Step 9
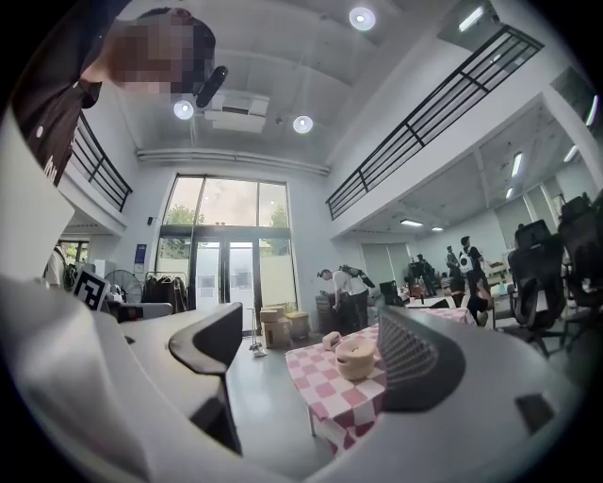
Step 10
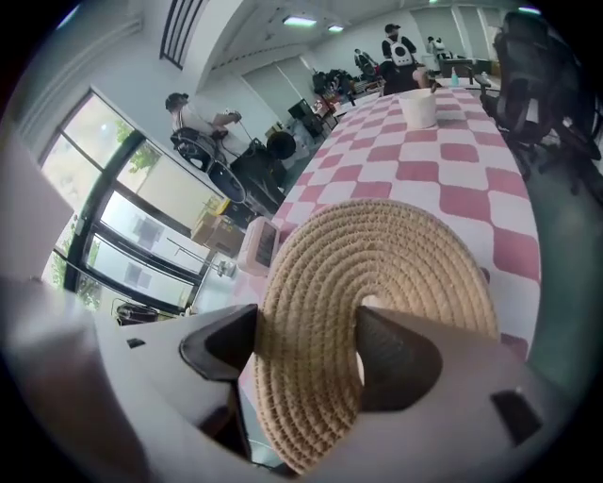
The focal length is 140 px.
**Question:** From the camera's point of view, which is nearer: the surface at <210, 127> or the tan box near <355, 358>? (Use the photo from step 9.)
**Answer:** the tan box near <355, 358>

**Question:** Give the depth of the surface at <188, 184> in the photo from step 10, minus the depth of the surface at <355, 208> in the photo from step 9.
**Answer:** -110 cm

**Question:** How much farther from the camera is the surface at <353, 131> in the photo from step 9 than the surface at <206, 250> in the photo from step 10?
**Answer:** 77 cm

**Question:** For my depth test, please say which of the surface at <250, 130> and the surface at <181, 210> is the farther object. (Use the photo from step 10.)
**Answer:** the surface at <250, 130>

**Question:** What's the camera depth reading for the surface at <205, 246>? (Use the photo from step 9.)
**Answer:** 312 cm

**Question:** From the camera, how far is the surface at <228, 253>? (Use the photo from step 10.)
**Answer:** 212 cm

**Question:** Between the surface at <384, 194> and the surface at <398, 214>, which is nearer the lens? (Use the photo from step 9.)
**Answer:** the surface at <384, 194>

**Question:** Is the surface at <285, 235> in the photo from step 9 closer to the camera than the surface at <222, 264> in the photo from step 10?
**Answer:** no

